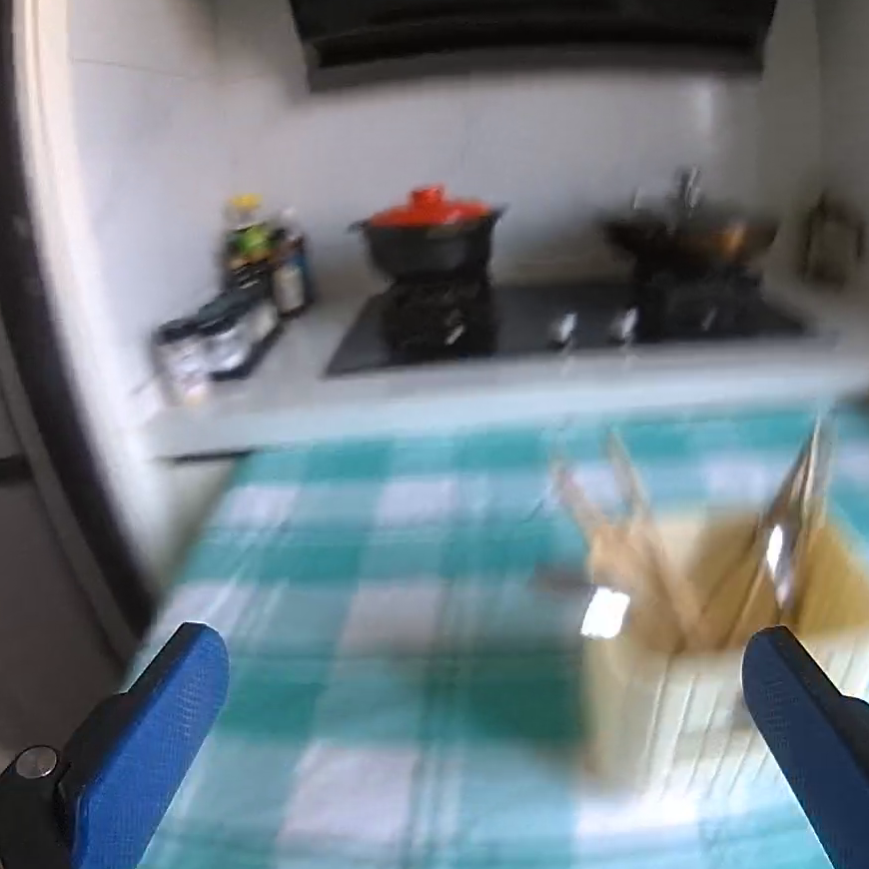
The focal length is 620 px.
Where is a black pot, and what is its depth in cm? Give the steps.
Position in the image: (461, 246)
Opposite edges: (369, 252), (490, 242)
Apparent size = sqrt((490 - 369)**2 + (252 - 242)**2) = 121 px
Physical size ~ 18.9 cm
Depth = focal length * physical size / apparent size = 620 * 18.9 / 121 = 96.8 cm
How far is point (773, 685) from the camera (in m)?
0.095
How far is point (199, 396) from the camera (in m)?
0.789
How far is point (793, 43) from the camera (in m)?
0.977
